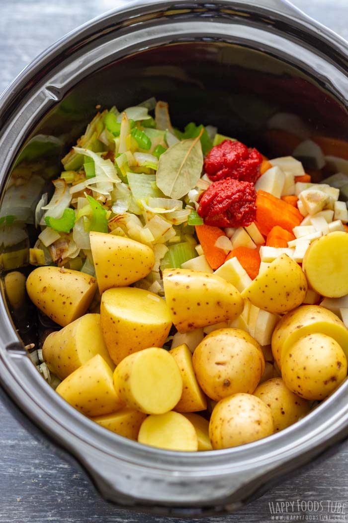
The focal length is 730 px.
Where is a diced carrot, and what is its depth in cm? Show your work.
Pixel: (275, 213)
Edge pixels: (256, 205), (299, 223)
Apparent size = sqrt((299 - 256)^2 + (223 - 205)^2) = 47 px
Physical size: about 3.2 cm
Distance from the camera = focal length * physical size / apparent size = 730 * 3.2 / 47 = 49.7 cm
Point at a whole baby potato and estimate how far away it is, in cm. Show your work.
Pixel: (228, 363)
Edge pixels: (198, 380), (259, 345)
Apparent size = sqrt((259 - 198)^2 + (380 - 345)^2) = 70 px
Physical size: about 4.1 cm
Distance from the camera = focal length * physical size / apparent size = 730 * 4.1 / 70 = 42.8 cm
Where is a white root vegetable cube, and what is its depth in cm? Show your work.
Pixel: (265, 326)
Edge pixels: (260, 344), (269, 312)
Apparent size = sqrt((269 - 260)^2 + (344 - 312)^2) = 33 px
Physical size: about 2.1 cm
Distance from the camera = focal length * physical size / apparent size = 730 * 2.1 / 33 = 46.5 cm
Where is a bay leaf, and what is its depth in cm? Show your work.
Pixel: (180, 168)
Edge pixels: (166, 196), (201, 132)
Apparent size = sqrt((201 - 166)^2 + (196 - 132)^2) = 73 px
Physical size: about 5.0 cm
Distance from the camera = focal length * physical size / apparent size = 730 * 5.0 / 73 = 50.0 cm
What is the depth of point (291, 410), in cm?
42.6
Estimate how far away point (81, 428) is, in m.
0.382
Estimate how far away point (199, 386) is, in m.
0.437
